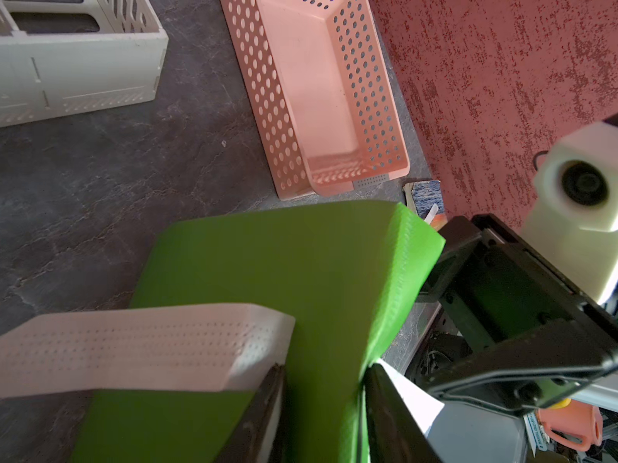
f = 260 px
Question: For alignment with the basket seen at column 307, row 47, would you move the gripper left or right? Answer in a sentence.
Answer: In this image, the basket seen at column 307, row 47 sits on the gripper's left.

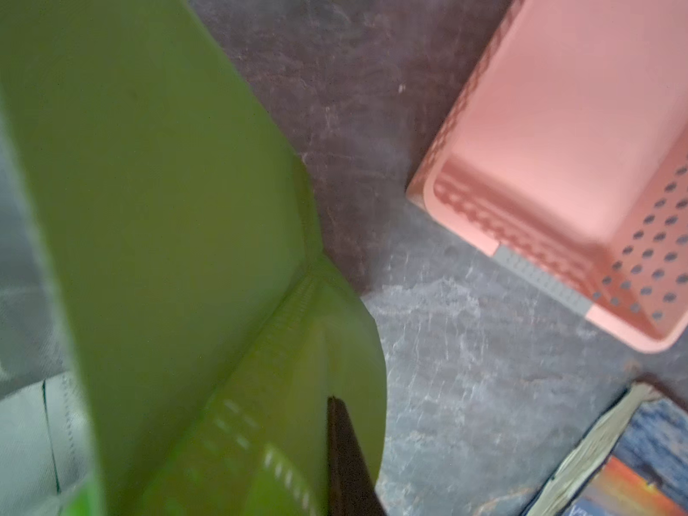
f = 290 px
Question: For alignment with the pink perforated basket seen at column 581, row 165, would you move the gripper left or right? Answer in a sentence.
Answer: In this image, the pink perforated basket seen at column 581, row 165 sits on the gripper's right.

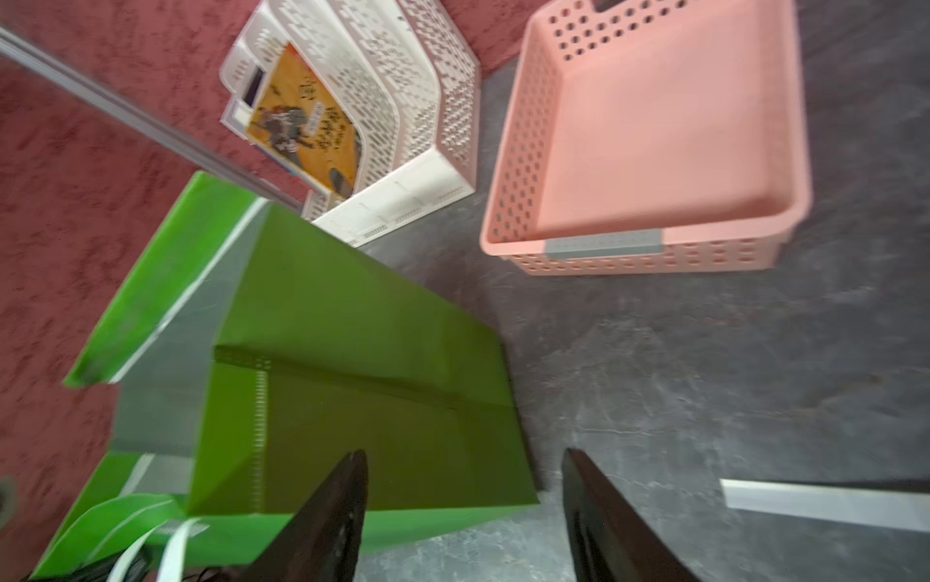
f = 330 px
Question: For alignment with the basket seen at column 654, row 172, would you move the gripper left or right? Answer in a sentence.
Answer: In this image, the basket seen at column 654, row 172 sits on the gripper's right.

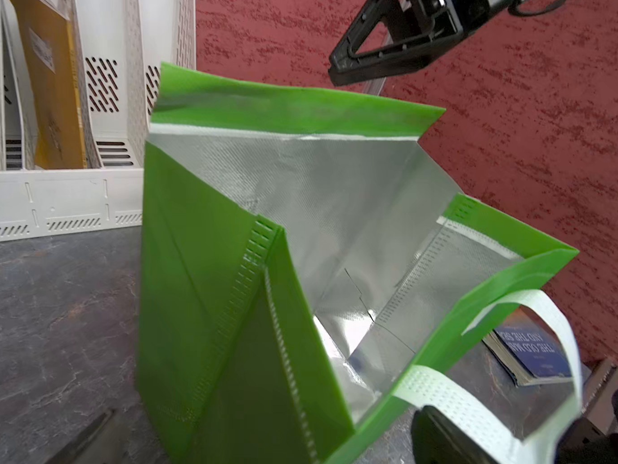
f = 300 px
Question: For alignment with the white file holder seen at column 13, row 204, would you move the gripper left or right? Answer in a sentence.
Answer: In this image, the white file holder seen at column 13, row 204 sits on the gripper's left.

